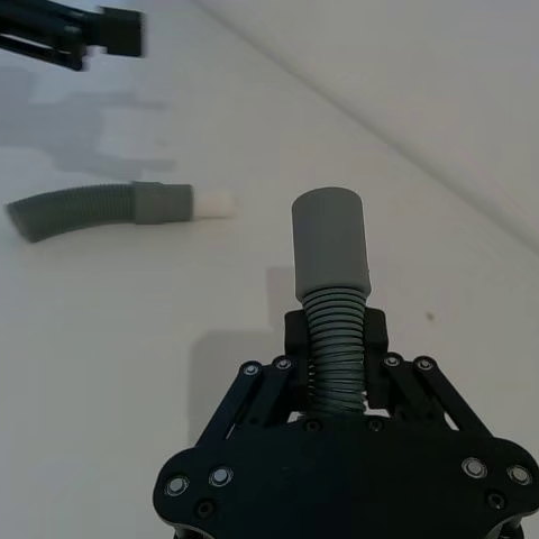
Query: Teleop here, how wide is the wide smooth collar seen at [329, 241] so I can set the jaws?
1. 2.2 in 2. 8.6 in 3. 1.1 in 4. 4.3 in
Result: 3
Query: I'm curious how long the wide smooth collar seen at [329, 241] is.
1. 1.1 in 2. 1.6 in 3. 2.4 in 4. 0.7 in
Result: 2
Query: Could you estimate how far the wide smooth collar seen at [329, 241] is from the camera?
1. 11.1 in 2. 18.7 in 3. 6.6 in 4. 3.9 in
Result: 3
